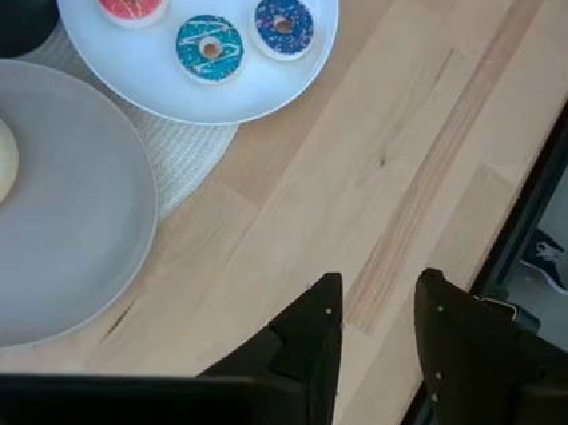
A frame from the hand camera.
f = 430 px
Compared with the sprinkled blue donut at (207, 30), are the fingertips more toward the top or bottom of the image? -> Bottom.
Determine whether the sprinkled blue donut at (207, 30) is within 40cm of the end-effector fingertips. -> Yes.
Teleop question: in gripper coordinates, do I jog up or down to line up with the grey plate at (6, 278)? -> Down.
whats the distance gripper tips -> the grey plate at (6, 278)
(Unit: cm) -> 29cm.
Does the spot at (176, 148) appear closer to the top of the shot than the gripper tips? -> Yes.
